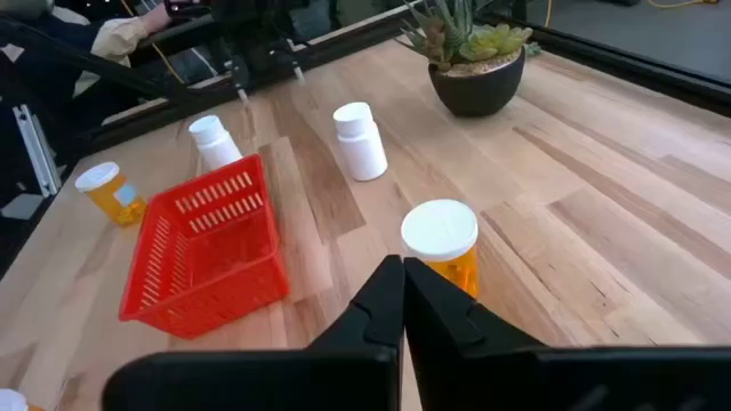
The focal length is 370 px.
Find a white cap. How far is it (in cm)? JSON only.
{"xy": [440, 230], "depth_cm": 21.6}
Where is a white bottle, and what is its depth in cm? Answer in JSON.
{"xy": [217, 147], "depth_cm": 42.9}
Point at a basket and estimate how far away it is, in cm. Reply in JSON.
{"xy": [230, 252], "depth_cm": 34.8}
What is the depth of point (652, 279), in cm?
23.0
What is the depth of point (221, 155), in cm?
43.6
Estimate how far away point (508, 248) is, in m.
0.275
